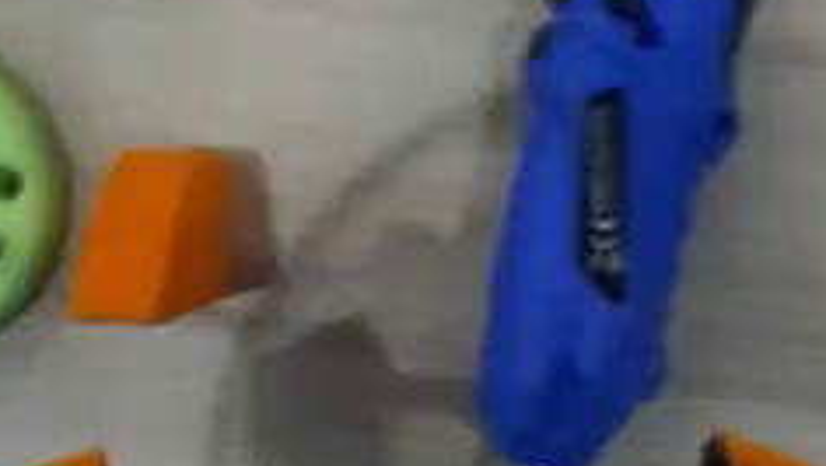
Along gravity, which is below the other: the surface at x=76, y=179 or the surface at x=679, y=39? It's the surface at x=76, y=179.
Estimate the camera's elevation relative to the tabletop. It's 35.9 cm up.
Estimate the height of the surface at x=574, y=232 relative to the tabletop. Its height is 4.4 cm.
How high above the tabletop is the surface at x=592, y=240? Its height is 4.4 cm.
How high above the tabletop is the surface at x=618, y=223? Its height is 4.4 cm.
